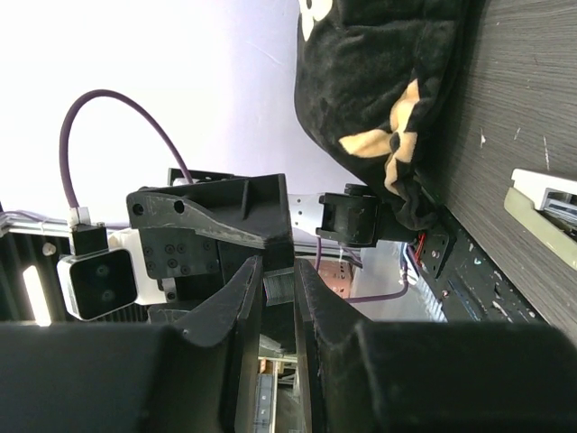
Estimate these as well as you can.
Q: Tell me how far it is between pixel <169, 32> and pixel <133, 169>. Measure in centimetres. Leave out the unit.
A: 30.9
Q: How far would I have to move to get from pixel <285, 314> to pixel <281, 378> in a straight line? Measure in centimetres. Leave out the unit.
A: 453.9
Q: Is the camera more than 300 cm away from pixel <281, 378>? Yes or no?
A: yes
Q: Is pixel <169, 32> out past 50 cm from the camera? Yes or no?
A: yes
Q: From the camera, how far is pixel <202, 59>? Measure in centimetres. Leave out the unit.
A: 72.6
